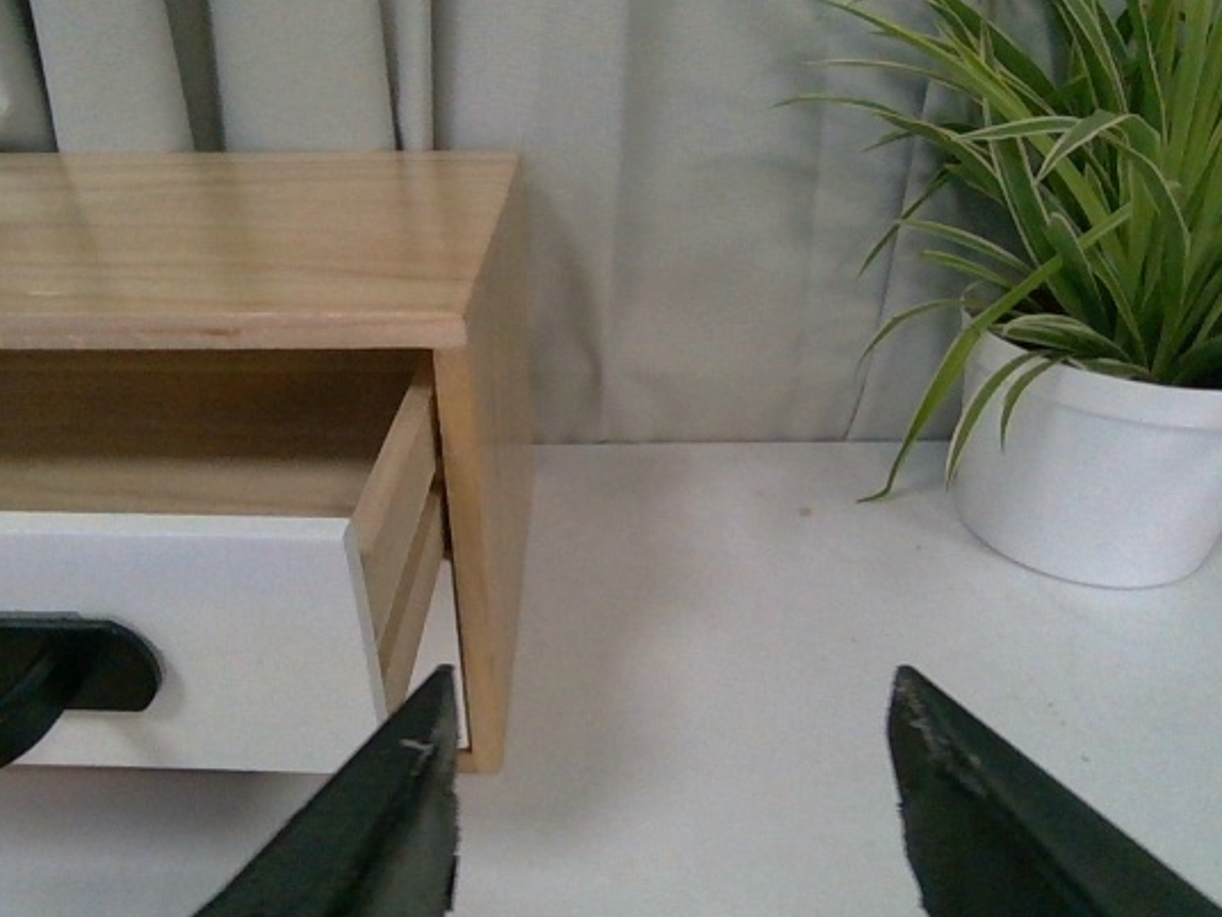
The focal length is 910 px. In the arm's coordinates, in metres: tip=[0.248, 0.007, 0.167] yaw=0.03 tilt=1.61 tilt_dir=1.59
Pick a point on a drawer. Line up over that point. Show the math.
Drawer: pixel (151, 610)
Spot straight below the gripper: below the picture
Gap right in the picture: about -0.111 m
Gap up in the picture: about 0.098 m
Picture right, in the arm's axes = (cos(yaw), sin(yaw)) = (cos(0.03), sin(0.03)) = (1.000, 0.030)
Picture up, in the arm's axes = (-sin(yaw), cos(yaw)) = (-0.030, 1.000)
Move = gap right * picture right + gap up * picture up = -0.111 * (1.000, 0.030) + 0.098 * (-0.030, 1.000) = (-0.114, 0.095) m
New position = tip + move = (0.248, 0.007) + (-0.114, 0.095) = (0.134, 0.102) m
Distance to move = sqrt((-0.114)^2 + 0.095^2) = 0.148 m
Lined up already (within 0.02 m)? 0.148 >= 0.02, so no
